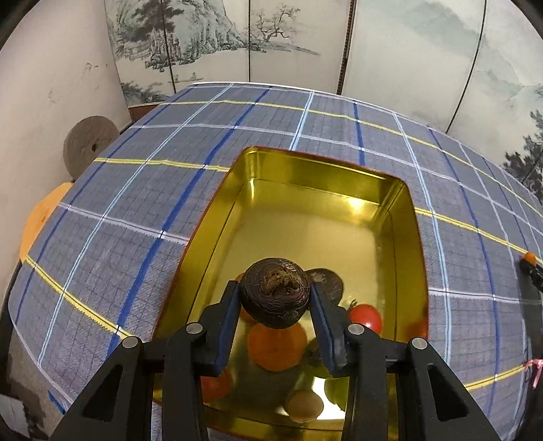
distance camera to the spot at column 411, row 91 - 23.7 inches
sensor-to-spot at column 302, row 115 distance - 14.7 inches
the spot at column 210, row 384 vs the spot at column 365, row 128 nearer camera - the spot at column 210, row 384
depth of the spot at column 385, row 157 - 11.9 inches
